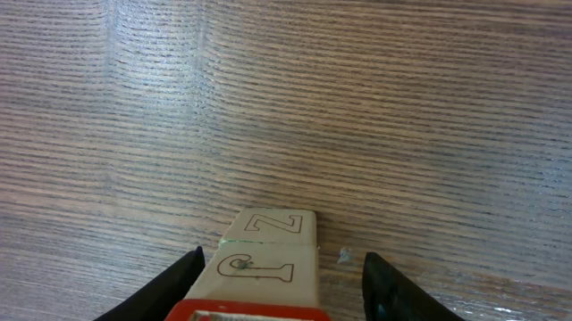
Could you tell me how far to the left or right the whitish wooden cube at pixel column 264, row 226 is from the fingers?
0.6 cm to the left
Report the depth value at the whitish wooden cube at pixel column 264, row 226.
9.9 cm
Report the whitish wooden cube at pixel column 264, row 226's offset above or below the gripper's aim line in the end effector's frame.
0.9 cm up
